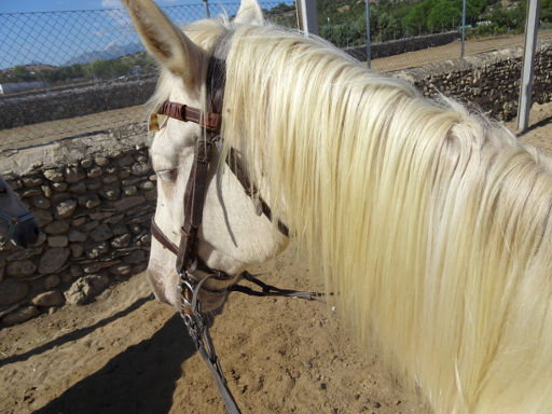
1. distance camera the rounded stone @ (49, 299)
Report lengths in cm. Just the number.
280.3
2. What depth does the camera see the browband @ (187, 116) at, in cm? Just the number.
110.4
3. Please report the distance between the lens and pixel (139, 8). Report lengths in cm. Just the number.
93.2
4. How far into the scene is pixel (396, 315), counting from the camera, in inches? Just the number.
38.5
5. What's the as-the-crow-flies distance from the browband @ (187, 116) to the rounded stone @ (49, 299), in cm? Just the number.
232.7
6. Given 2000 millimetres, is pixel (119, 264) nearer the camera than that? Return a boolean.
false
